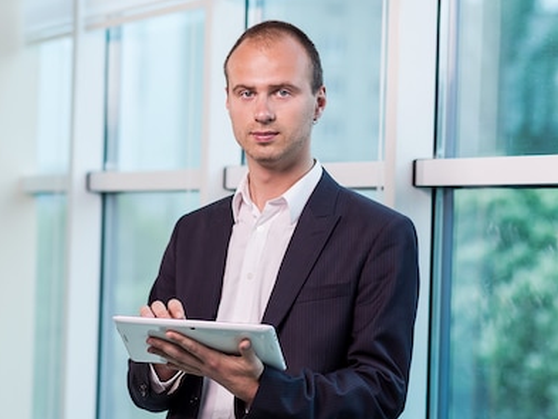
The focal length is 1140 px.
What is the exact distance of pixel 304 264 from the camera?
222 cm

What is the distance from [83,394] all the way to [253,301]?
2427 millimetres

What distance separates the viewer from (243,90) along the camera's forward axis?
2338 mm

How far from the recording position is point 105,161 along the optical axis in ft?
15.4

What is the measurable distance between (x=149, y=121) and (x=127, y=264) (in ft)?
1.92

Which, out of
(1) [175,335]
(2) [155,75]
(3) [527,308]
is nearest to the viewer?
(1) [175,335]

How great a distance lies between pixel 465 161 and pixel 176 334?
3.78ft

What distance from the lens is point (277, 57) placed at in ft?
7.63

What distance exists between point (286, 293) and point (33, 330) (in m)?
2.90

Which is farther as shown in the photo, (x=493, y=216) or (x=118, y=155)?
(x=118, y=155)

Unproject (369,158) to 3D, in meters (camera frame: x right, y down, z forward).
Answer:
(0.26, -0.15, 3.29)

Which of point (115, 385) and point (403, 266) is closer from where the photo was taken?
point (403, 266)

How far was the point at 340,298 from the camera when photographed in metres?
2.18

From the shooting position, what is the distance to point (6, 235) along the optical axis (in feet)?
16.2

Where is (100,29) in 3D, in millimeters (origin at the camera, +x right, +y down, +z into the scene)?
(-708, -714, 4505)

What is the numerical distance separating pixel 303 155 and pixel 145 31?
2272 millimetres

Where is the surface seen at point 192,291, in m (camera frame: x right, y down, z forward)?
(-0.18, 0.17, 2.37)

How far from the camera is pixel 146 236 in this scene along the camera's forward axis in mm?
4437

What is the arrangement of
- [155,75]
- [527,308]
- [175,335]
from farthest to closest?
1. [155,75]
2. [527,308]
3. [175,335]

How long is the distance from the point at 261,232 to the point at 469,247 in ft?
2.87

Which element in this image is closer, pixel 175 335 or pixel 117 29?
pixel 175 335

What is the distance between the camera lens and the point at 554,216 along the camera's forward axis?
9.33 ft

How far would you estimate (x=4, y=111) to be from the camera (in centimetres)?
495
